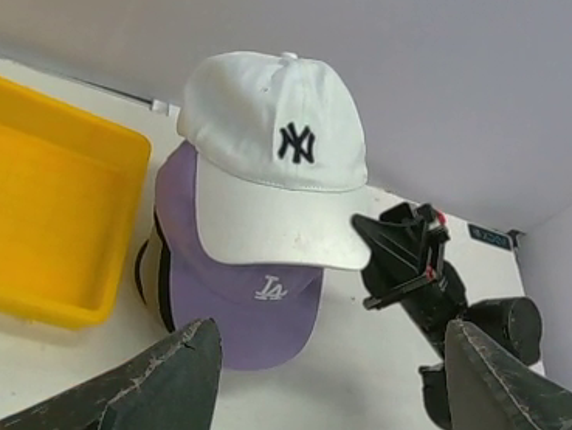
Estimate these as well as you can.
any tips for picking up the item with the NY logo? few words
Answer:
Pinch the brim gently, don't crush it
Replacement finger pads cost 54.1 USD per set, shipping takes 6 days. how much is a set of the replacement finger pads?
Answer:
A set costs 54.1 USD.
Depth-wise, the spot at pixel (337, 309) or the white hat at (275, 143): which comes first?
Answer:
The white hat at (275, 143), it seems.
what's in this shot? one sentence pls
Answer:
A white NY cap sits on top of a purple LA cap on a white surface, with a yellow bin on the left and a black robot gripper on the right.
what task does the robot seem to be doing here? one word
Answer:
Stacking
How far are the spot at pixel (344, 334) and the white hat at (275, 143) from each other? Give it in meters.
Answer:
Around 0.369 m.
